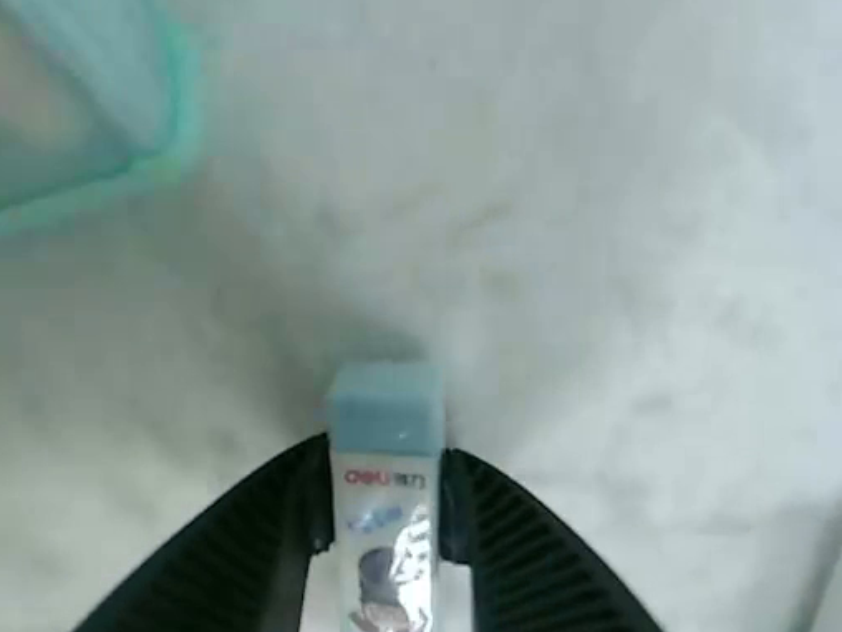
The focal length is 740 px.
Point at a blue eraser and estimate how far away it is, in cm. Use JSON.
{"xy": [383, 407], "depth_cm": 11.8}
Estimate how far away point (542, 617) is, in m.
0.088
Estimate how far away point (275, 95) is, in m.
0.121
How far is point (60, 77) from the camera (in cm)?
11.8
